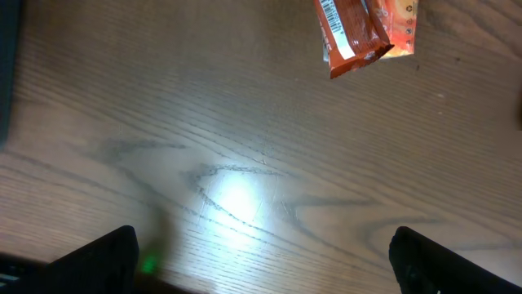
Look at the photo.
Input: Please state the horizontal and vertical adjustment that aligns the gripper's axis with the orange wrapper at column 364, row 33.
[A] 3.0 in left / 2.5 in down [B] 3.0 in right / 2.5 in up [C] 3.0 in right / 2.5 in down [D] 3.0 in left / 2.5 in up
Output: [B]
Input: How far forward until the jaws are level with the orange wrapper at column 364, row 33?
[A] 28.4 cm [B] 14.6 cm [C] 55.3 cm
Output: [B]
